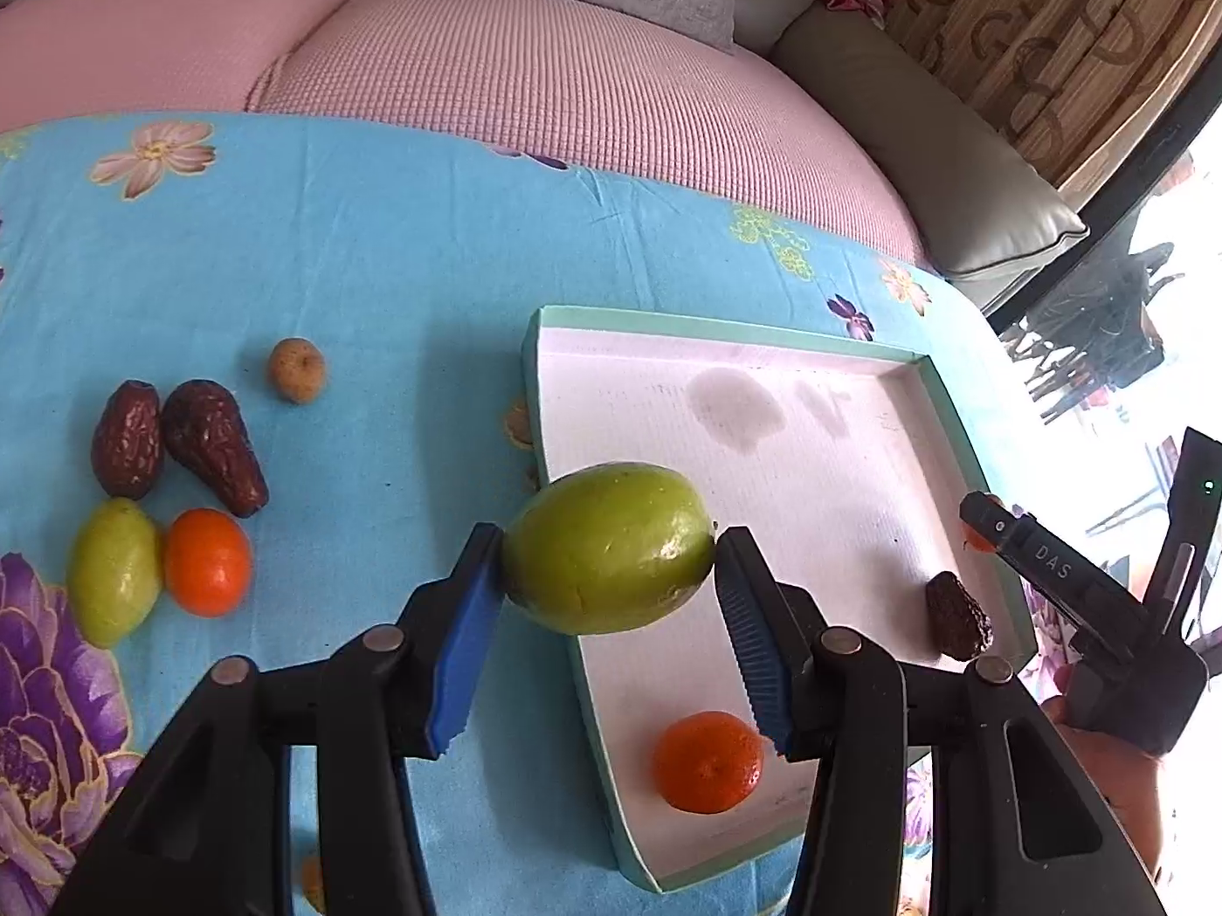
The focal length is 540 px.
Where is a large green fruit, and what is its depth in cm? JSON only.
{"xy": [610, 547], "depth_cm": 10.0}
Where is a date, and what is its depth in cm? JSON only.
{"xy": [956, 616], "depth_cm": 22.5}
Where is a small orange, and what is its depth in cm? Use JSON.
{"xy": [208, 561], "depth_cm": 12.5}
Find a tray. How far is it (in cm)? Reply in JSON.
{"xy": [942, 410], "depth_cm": 32.4}
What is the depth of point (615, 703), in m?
0.173
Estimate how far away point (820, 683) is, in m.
0.066
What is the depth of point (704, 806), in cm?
13.7
